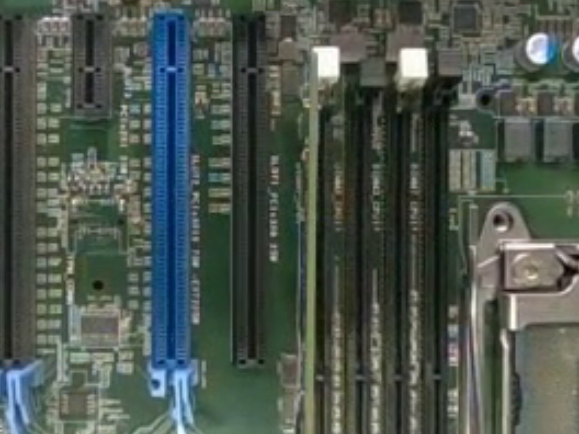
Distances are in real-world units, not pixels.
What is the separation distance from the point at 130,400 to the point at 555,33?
15.2 cm

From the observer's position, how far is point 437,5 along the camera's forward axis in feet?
0.767

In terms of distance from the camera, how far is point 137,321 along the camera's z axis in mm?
230

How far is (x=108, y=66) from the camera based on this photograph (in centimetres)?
22.6

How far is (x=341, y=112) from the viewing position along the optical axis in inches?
9.06

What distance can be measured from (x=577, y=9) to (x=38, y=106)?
0.486 ft

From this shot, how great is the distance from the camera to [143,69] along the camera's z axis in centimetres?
22.9

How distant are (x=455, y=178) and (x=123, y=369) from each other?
102 mm

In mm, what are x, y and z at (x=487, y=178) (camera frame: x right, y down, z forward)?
(53, -11, 235)

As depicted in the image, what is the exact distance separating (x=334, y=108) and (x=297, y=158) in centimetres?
1.7

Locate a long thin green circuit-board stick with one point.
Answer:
(312, 297)

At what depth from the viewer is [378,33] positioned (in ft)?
0.763

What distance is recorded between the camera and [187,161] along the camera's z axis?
22.8cm

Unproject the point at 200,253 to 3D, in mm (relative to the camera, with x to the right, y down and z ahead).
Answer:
(-24, 10, 231)

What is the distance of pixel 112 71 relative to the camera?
0.746ft
